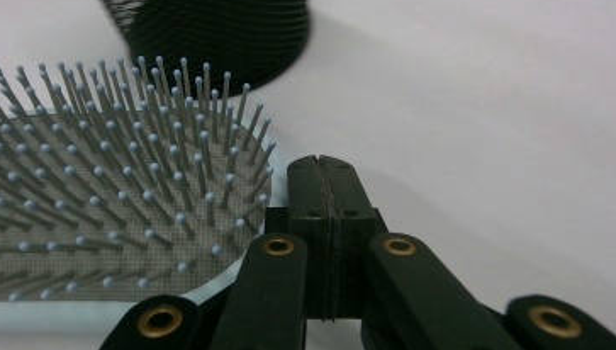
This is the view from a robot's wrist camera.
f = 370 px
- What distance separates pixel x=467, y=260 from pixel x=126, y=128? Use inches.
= 4.0
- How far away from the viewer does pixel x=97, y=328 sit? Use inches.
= 3.3
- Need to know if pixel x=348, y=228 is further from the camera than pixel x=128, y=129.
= no
